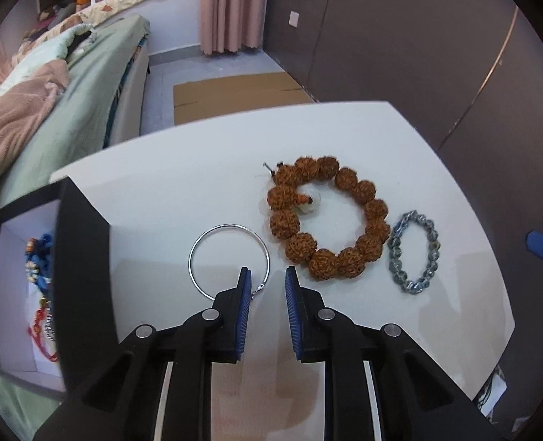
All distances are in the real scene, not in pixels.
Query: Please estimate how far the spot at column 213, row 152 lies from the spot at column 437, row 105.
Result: 63.9 cm.
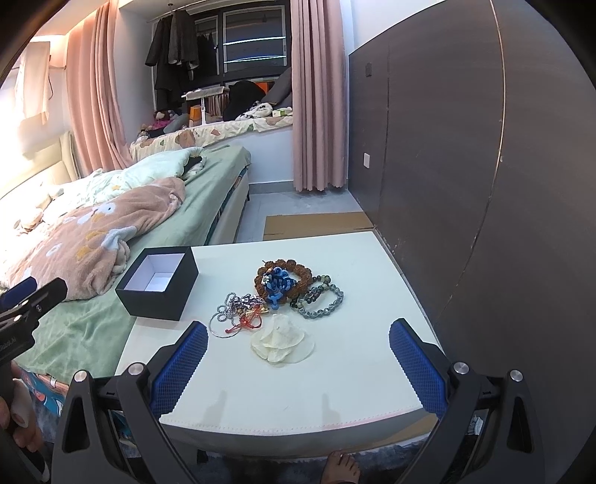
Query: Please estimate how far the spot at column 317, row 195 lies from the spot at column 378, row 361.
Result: 171.9 cm.
